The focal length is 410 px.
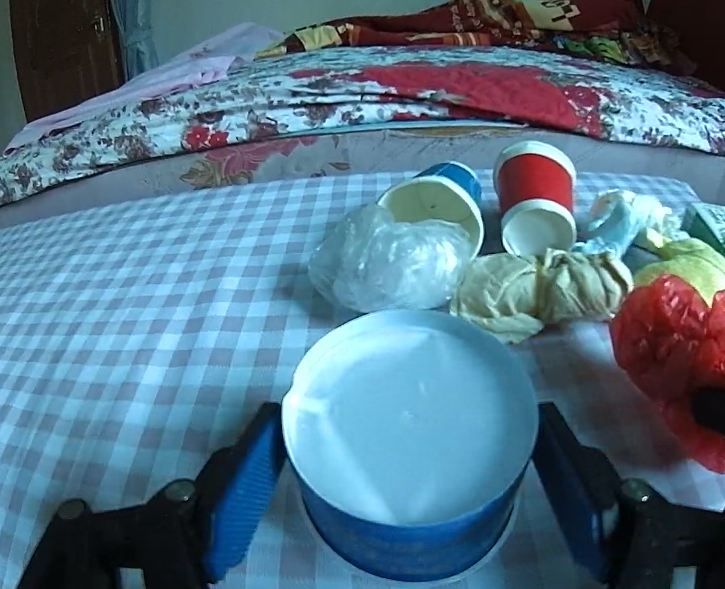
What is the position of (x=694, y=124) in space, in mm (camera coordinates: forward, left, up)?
(415, -479, 259)

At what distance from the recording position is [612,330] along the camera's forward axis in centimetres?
16.6

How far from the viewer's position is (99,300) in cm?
28.4

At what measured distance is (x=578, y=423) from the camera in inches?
6.62

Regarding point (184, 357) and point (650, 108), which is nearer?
point (184, 357)

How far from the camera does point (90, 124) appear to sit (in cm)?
49.6

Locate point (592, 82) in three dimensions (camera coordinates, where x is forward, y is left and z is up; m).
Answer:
(0.462, -0.322, 0.310)

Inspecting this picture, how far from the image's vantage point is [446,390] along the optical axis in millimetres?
107

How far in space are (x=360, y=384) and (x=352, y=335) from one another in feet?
0.05

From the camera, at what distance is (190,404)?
202mm

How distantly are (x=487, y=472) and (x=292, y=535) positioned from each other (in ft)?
0.33

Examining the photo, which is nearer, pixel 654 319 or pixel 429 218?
pixel 654 319

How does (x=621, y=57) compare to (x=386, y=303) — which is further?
(x=621, y=57)

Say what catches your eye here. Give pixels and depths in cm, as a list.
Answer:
- upright blue cup [410, 441]: 9.6 cm
- worktop [84, 315]: 27.0 cm

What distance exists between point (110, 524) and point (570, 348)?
0.22 metres

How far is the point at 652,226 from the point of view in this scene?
0.26 metres

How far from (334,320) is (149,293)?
153mm

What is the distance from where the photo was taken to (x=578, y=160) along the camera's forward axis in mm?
449
